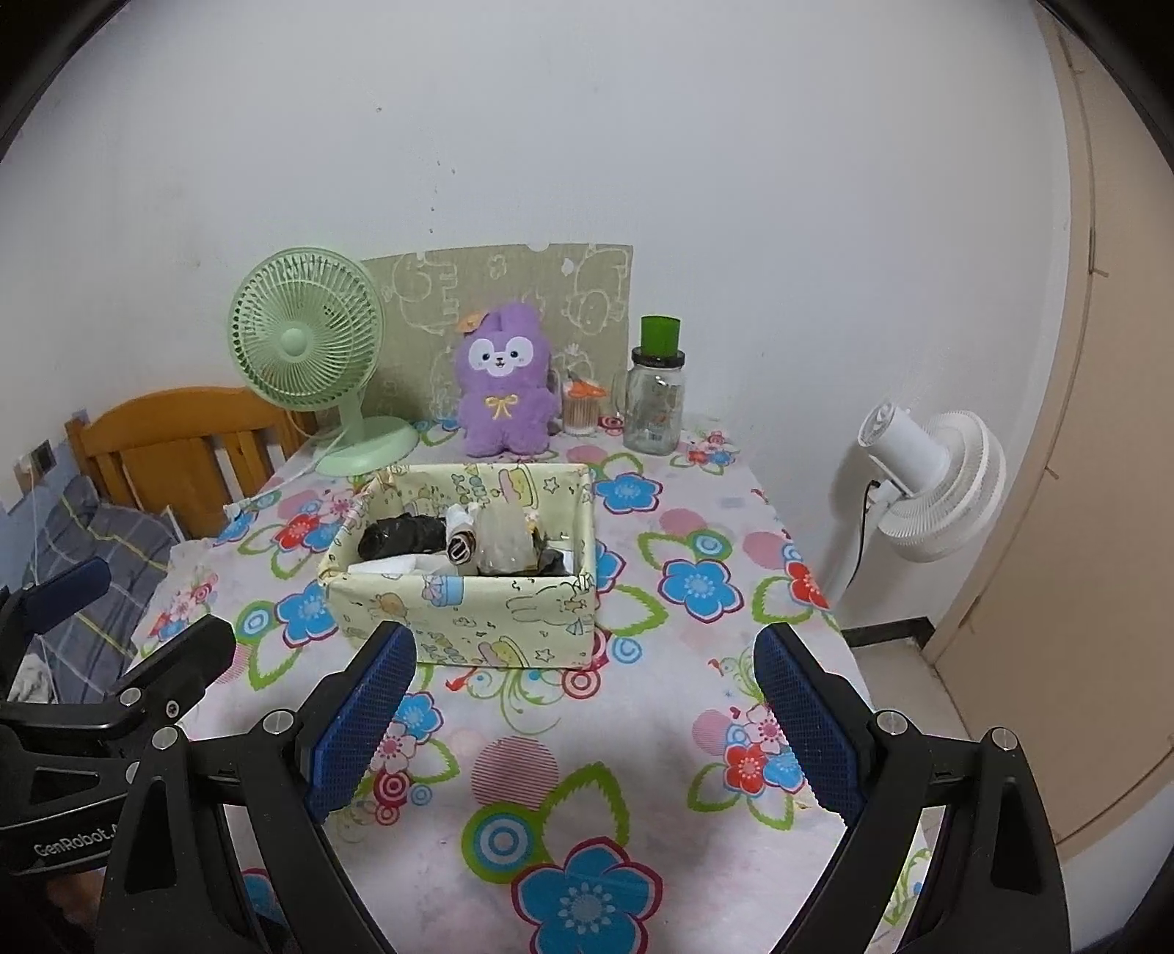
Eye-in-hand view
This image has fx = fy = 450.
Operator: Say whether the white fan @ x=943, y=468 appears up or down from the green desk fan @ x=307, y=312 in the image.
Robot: Down
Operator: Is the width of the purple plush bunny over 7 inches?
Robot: No
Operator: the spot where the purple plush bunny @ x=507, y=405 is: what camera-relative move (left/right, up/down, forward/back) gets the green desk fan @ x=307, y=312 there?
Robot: Right: 8.5 inches; down: 3.5 inches; forward: 6.9 inches
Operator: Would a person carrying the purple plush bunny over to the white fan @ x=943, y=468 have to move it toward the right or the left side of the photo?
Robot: Right
